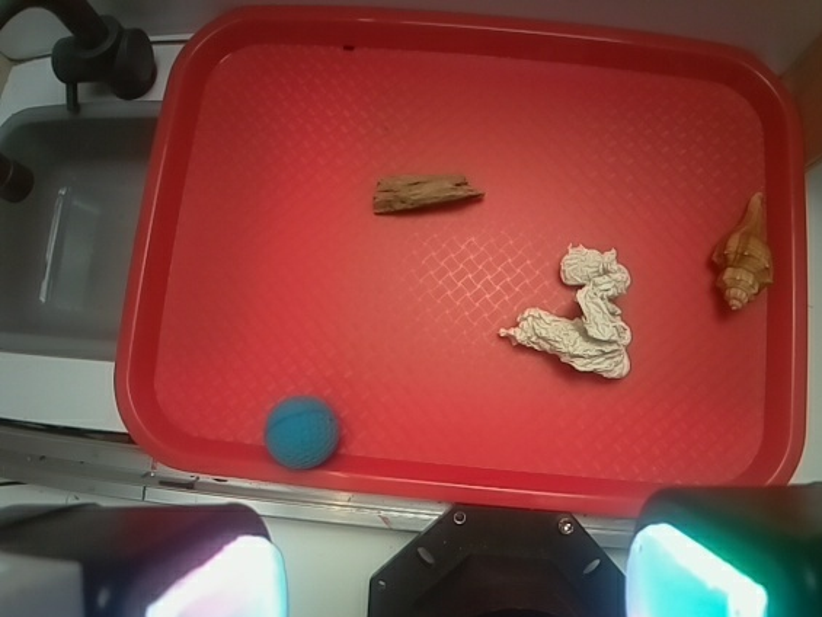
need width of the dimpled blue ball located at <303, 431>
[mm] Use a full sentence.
The width of the dimpled blue ball located at <303, 431> is 40 mm.

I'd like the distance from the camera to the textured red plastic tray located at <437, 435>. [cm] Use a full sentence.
The estimated depth of the textured red plastic tray located at <437, 435> from the camera is 28.7 cm.

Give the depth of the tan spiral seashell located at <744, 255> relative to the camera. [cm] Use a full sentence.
The depth of the tan spiral seashell located at <744, 255> is 27.6 cm.

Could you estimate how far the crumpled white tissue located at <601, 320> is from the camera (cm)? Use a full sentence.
Measured from the camera, the crumpled white tissue located at <601, 320> is 26.5 cm away.

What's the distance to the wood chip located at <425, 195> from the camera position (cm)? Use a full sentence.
Seen from the camera, the wood chip located at <425, 195> lies at a depth of 28.7 cm.

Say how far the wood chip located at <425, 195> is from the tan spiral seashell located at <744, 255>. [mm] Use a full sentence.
The wood chip located at <425, 195> and the tan spiral seashell located at <744, 255> sit about 193 mm from each other.

